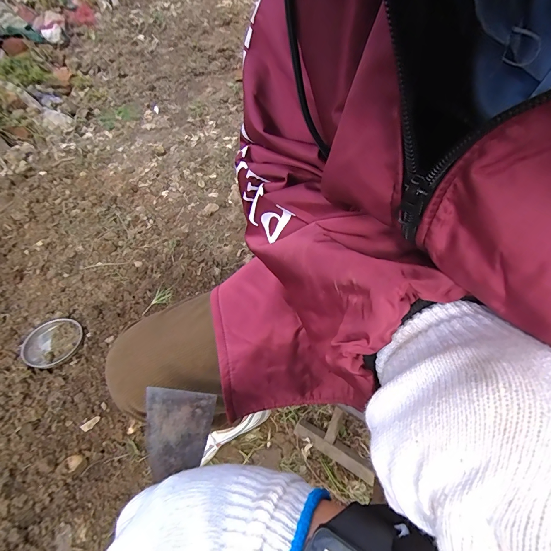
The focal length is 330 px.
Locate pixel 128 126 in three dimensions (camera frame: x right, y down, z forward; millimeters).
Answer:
(-668, -674, 1500)

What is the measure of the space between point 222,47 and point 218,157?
1.06m

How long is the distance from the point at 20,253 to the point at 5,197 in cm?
36.6

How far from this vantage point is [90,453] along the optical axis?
0.73m

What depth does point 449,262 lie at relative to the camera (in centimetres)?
14.4

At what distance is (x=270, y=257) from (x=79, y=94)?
205.6 cm

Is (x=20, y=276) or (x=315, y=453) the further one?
(x=20, y=276)

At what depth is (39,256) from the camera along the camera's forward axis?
1062mm

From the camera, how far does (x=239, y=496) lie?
178 mm

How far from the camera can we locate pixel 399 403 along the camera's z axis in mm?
142

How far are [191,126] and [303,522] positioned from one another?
156.0 centimetres

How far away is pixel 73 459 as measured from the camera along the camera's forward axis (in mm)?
715

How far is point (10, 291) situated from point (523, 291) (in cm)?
125.0

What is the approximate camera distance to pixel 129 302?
2.991ft

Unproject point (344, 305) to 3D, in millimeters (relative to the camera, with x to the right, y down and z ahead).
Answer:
(39, 17, 187)

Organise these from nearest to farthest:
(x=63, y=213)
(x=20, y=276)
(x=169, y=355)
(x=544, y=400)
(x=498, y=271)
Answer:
(x=544, y=400), (x=498, y=271), (x=169, y=355), (x=20, y=276), (x=63, y=213)

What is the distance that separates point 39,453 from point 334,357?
84.6 centimetres

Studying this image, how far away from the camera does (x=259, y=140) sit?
284 millimetres

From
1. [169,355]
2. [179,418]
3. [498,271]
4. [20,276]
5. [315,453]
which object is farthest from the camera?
[20,276]

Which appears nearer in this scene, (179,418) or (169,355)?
(179,418)

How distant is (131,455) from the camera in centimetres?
71.1

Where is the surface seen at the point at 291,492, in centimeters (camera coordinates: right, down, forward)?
(0.8, 11.6, 17.7)

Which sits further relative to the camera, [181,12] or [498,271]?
[181,12]
